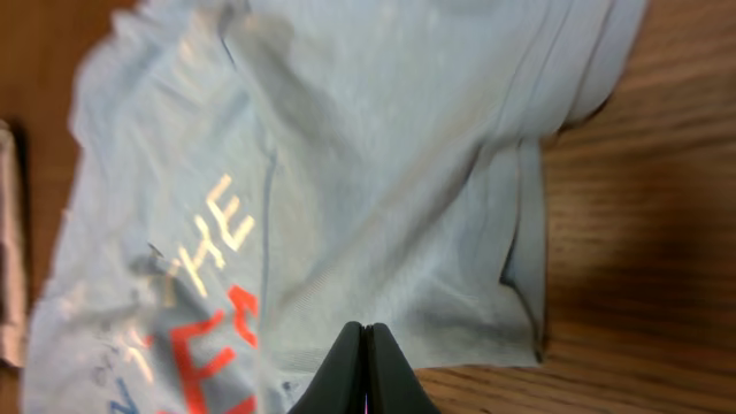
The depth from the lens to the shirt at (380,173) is 13 cm.
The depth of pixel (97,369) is 27 cm.
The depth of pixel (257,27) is 17 cm.
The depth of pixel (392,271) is 13 cm.
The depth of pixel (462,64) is 12 cm.
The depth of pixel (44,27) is 32 cm.
